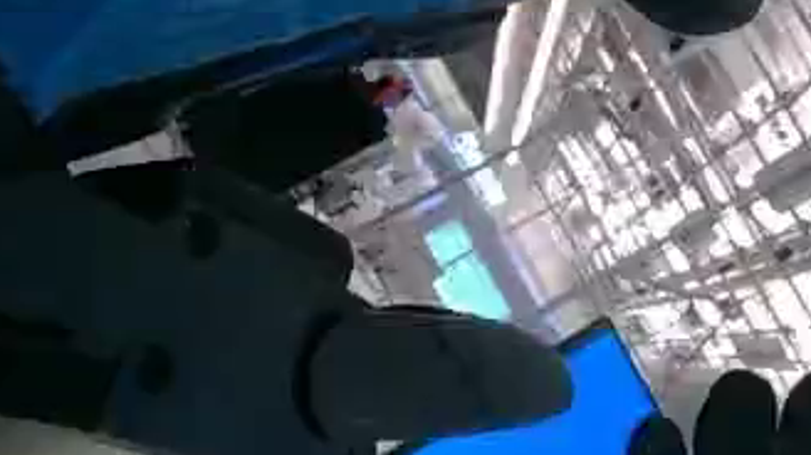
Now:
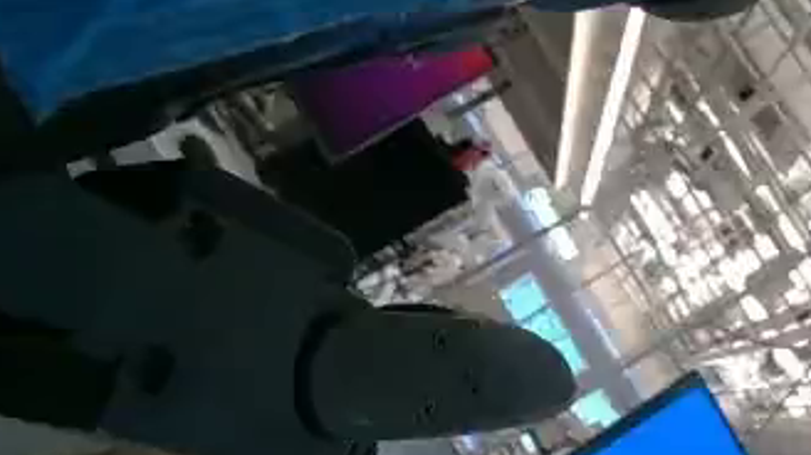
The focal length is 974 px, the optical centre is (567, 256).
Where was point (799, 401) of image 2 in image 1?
[718, 352]
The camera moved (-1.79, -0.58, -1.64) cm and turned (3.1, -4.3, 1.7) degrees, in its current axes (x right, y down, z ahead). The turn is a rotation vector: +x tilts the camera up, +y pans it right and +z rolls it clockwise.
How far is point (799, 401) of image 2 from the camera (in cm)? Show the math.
Match in image 1: (718, 352)
Lens distortion: small
Corrected for the turn = (718, 352) rotated by (-3.1, 4.3, -1.7) degrees = (799, 402)
Disparity in y = 402 − 401 = 1 px, too small to triangulate
Estimated depth ≈ 636.9 cm
